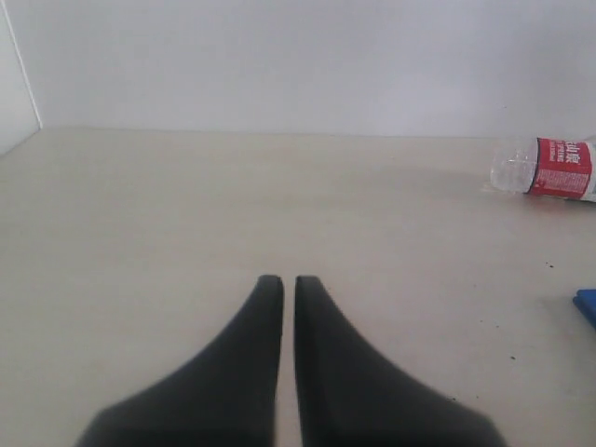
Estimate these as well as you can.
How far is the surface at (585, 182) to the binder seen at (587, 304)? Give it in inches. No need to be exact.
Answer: Close to 7 inches.
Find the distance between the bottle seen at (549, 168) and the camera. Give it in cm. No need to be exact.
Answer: 49 centimetres.
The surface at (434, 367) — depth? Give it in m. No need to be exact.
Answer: 0.33 metres.
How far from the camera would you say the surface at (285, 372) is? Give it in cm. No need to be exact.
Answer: Roughly 10 centimetres.
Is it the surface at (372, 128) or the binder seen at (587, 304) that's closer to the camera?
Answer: Looks like the binder seen at (587, 304).
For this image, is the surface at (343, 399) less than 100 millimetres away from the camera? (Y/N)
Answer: Y.
